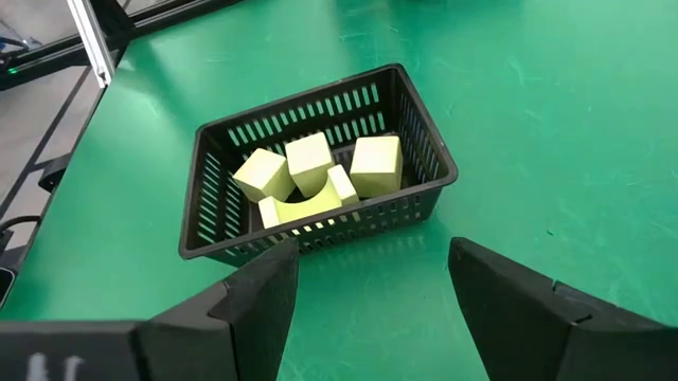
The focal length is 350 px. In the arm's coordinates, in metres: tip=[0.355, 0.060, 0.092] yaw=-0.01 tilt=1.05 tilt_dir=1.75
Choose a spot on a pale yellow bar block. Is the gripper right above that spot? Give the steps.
Pale yellow bar block: pixel (307, 151)
Spot straight below the gripper: (417, 334)
Offset right in the picture: about -0.053 m
Offset up in the picture: about 0.109 m
Picture right, in the arm's axes = (cos(yaw), sin(yaw)) = (cos(-0.01), sin(-0.01)) = (1.000, -0.010)
Picture up, in the arm's axes = (-sin(yaw), cos(yaw)) = (0.010, 1.000)
Move = offset right * picture right + offset up * picture up = -0.053 * (1.000, -0.010) + 0.109 * (0.010, 1.000) = (-0.052, 0.110) m
Target = tip + move = (0.355, 0.060) + (-0.052, 0.110) = (0.303, 0.170) m
Distance to move = sqrt((-0.052)^2 + 0.110^2) = 0.122 m
Lined up (within 0.02 m)? 0.122 >= 0.02, so no
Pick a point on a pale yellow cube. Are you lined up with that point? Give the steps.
Pale yellow cube: pixel (262, 178)
Spot straight below the gripper: (417, 334)
Offset right in the picture: about -0.082 m
Offset up in the picture: about 0.092 m
Picture right, in the arm's axes = (cos(yaw), sin(yaw)) = (cos(-0.01), sin(-0.01)) = (1.000, -0.010)
Picture up, in the arm's axes = (-sin(yaw), cos(yaw)) = (0.010, 1.000)
Move = offset right * picture right + offset up * picture up = -0.082 * (1.000, -0.010) + 0.092 * (0.010, 1.000) = (-0.081, 0.093) m
Target = tip + move = (0.355, 0.060) + (-0.081, 0.093) = (0.274, 0.153) m
Distance to move = sqrt((-0.081)^2 + 0.093^2) = 0.123 m
Lined up (within 0.02 m)? 0.123 >= 0.02, so no
